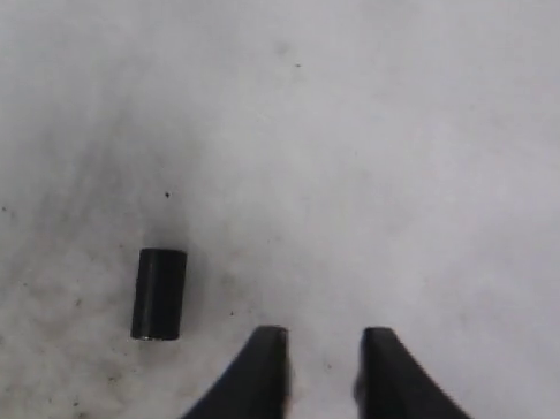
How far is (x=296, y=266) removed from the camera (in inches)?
9.38

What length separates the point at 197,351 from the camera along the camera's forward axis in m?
0.23

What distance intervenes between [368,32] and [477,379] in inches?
6.43

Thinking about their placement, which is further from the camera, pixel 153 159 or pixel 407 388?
pixel 153 159

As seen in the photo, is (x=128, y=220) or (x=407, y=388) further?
(x=128, y=220)

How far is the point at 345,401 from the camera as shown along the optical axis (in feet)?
0.76

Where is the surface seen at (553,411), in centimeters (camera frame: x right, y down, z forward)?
(12.0, 8.9, 24.6)

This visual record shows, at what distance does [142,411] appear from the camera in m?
0.22

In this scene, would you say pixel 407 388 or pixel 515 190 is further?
pixel 515 190

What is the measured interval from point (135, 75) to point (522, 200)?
18.2 centimetres

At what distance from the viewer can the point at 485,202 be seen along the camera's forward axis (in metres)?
0.26

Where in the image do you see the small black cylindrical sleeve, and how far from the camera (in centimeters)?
[159,291], 21.5 centimeters

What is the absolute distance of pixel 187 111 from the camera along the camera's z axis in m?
0.24

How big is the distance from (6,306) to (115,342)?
0.04m

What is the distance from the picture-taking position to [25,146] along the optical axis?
0.23 metres

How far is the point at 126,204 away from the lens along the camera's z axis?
230 millimetres

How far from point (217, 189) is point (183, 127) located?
0.097 ft

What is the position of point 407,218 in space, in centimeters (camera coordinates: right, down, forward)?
(5.7, 0.4, 25.1)
